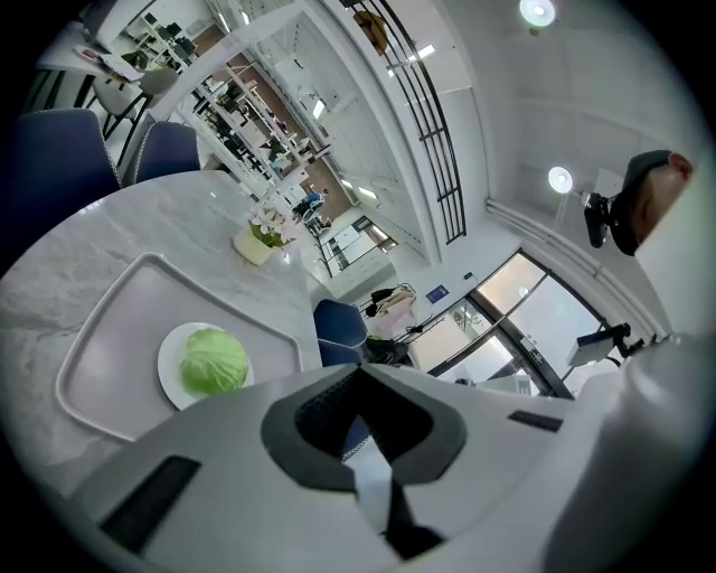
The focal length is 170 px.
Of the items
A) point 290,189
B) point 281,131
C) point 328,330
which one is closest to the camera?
point 328,330

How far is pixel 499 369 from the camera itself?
2148mm

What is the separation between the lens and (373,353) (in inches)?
108.57

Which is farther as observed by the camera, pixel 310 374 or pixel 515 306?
pixel 515 306

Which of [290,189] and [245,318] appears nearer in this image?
[245,318]

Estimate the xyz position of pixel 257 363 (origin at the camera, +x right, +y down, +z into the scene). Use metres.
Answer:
(-0.206, 0.168, 0.299)

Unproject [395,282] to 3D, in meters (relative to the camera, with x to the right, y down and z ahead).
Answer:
(0.852, 0.024, 3.780)

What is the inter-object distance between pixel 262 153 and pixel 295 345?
267.9cm

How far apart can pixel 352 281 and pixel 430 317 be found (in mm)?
1853

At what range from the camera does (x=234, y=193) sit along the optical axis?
2.169 ft

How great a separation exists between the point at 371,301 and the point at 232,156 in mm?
3943

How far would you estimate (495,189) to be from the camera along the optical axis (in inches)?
128.18

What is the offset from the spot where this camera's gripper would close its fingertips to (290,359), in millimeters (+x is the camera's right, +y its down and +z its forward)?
(-176, 142, 274)

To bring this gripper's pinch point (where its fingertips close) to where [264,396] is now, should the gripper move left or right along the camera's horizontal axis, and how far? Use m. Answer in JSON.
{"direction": "left", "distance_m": 0.050}

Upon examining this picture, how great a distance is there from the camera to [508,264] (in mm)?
2910

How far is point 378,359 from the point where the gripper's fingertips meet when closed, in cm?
294.0

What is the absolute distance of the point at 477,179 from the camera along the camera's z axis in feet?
10.200

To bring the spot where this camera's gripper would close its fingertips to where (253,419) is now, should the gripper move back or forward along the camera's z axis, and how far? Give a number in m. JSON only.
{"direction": "back", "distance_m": 0.063}

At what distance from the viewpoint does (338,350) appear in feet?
1.992

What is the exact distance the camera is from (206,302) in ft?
0.872

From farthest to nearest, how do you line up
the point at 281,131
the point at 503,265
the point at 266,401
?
the point at 503,265 → the point at 281,131 → the point at 266,401

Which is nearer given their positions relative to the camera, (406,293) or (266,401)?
(266,401)

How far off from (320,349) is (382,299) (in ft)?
9.076

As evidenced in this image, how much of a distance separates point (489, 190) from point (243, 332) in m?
5.329

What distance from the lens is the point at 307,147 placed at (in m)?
2.022

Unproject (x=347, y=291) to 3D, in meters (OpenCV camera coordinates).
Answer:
(-0.238, 0.226, 3.783)

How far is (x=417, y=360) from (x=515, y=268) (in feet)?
9.216
